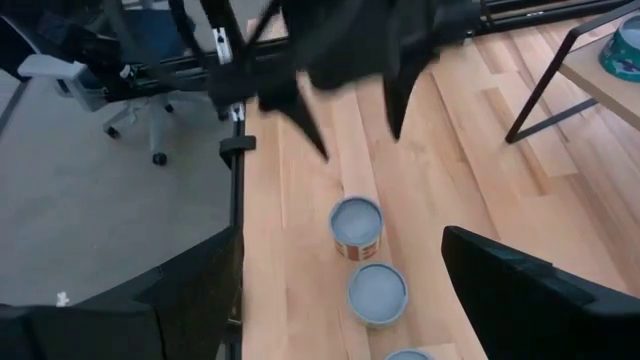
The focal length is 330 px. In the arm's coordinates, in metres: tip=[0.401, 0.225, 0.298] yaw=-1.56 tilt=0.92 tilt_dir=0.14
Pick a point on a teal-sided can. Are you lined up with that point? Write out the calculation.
Teal-sided can: at (621, 51)
Going straight down, the gripper lands at: (371, 338)
Error right in the picture ≈ 0.268 m
Error up in the picture ≈ 0.234 m
Picture right, in the arm's axes = (cos(yaw), sin(yaw)) = (cos(-1.56), sin(-1.56)) = (0.011, -1.000)
Picture up, in the arm's axes = (-sin(yaw), cos(yaw)) = (1.000, 0.011)
Move = error right × picture right + error up × picture up = 0.268 × (0.011, -1.000) + 0.234 × (1.000, 0.011) = (0.237, -0.265) m
New position = tip + move = (0.401, 0.225) + (0.237, -0.265) = (0.638, -0.040) m
Length of the move = √(0.237² + (-0.265)²) = 0.356 m
Lined up (within 0.02 m)? 0.356 ≥ 0.02, so no
